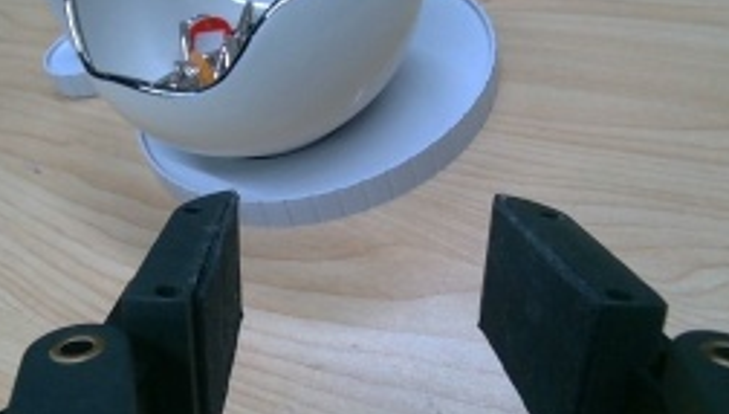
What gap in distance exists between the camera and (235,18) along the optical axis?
0.290 m

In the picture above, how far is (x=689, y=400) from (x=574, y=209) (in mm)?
167

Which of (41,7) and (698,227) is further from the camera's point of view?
(41,7)

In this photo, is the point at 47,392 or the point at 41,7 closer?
the point at 47,392

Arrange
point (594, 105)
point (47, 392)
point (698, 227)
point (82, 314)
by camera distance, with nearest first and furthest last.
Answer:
1. point (47, 392)
2. point (698, 227)
3. point (82, 314)
4. point (594, 105)

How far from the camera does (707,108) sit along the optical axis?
0.248m

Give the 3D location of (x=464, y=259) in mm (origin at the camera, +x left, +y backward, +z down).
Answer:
(-34, -222, 18)

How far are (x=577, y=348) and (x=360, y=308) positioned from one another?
141 millimetres

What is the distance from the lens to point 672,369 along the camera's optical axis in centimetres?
7.1

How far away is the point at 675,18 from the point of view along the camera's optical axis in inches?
11.28

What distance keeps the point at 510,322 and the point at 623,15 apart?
24.2 centimetres

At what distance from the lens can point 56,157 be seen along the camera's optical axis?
30.8 centimetres

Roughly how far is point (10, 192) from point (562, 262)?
293 millimetres

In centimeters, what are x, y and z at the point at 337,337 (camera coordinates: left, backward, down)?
(1.0, -21.0, 4.4)

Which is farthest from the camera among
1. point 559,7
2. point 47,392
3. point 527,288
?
point 559,7

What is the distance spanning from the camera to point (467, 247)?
0.225 metres

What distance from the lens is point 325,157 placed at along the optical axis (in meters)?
0.248

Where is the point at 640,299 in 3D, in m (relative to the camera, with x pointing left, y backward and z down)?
(-0.032, -0.075, 0.011)

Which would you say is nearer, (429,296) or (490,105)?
(429,296)

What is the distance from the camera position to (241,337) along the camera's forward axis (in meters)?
0.216

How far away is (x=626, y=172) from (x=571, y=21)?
0.097 m

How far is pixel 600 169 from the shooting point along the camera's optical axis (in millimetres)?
237

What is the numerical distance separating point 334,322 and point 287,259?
0.115 ft
